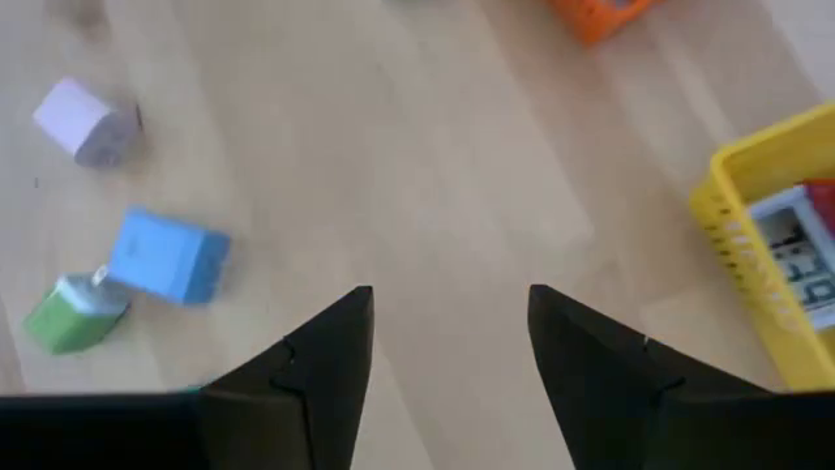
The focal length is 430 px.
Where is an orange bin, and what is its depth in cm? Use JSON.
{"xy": [595, 25], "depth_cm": 21.8}
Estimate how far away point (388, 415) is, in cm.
24.7
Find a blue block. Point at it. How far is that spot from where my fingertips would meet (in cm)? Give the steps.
Where the fingertips would meet: at (456, 305), depth: about 10.9 cm
Blue block: at (170, 253), depth: about 24.9 cm
Forward = object depth - fingertip depth = 24.9 - 10.9 = 14.0 cm
Right of the fingertips: about -15.5 cm
Down from the fingertips: about -0.6 cm
Total distance = sqrt(forward^2 + right^2 + down^2) = sqrt(14.0^2 + (-15.5)^2 + (-0.6)^2) = 20.9 cm
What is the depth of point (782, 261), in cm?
19.7
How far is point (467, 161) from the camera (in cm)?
25.6
